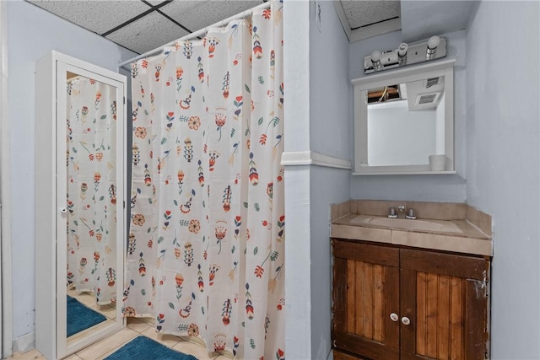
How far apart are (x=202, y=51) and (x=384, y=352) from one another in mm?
2190

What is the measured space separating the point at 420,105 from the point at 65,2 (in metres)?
2.55

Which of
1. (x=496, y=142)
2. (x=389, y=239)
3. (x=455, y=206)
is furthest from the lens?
(x=455, y=206)

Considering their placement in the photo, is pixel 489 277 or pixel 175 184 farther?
pixel 175 184

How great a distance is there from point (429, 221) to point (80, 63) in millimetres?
2616

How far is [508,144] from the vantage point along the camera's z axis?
91cm

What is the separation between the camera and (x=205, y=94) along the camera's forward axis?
169 centimetres

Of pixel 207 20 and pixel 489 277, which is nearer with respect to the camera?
pixel 489 277

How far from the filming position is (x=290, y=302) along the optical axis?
120 centimetres

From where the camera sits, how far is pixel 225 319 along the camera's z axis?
1604mm

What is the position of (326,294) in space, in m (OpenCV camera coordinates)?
(0.33, 0.66, 1.41)

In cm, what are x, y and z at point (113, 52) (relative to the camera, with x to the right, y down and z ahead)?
(-138, -112, 215)

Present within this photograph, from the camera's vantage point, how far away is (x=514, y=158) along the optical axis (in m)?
0.87

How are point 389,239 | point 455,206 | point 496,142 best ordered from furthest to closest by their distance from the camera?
point 455,206 > point 389,239 > point 496,142

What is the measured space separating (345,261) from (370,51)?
157 cm

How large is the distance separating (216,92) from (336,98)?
2.61ft

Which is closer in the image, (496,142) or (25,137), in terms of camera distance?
(496,142)

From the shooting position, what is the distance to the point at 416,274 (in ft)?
4.13

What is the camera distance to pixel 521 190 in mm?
813

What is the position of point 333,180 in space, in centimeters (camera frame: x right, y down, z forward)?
(40, 0, 154)

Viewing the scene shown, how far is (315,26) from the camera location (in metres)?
1.22

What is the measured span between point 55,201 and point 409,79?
255 centimetres

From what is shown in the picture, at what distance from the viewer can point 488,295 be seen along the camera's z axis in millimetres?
1116
